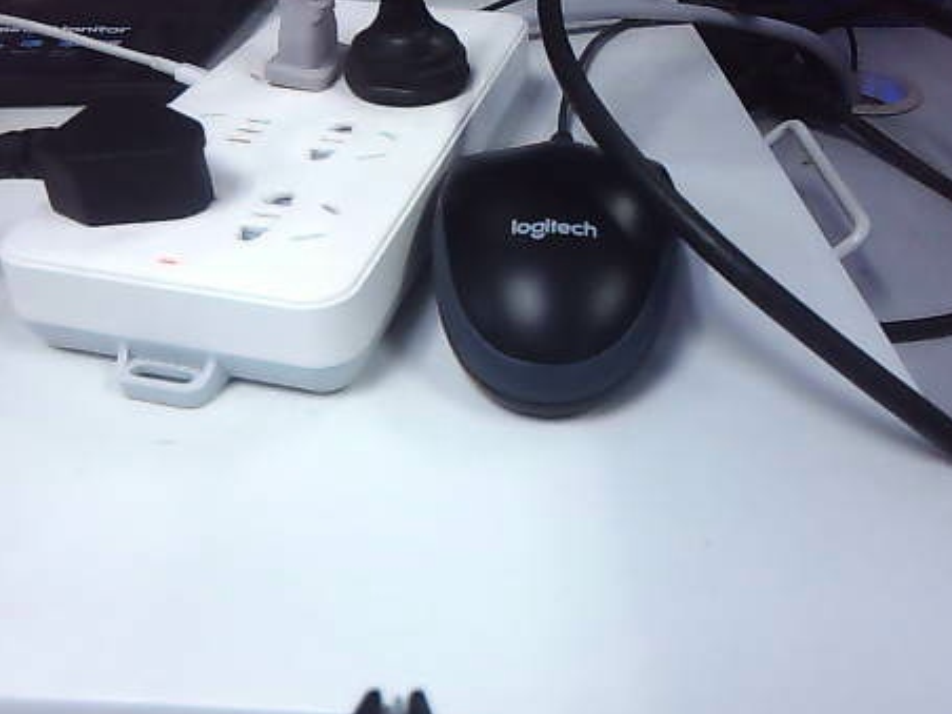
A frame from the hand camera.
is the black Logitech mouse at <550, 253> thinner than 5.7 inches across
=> yes
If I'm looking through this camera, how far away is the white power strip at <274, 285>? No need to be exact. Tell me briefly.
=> That's 9 inches.
